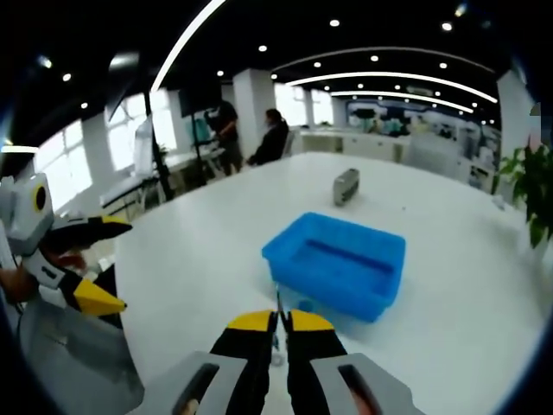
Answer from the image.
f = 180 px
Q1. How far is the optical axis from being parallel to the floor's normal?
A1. 64 degrees.

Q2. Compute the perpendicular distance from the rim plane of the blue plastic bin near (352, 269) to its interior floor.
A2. 5.1 centimeters.

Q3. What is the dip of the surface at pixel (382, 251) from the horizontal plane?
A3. 82 degrees.

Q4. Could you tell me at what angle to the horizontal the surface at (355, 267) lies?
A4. 2 degrees.

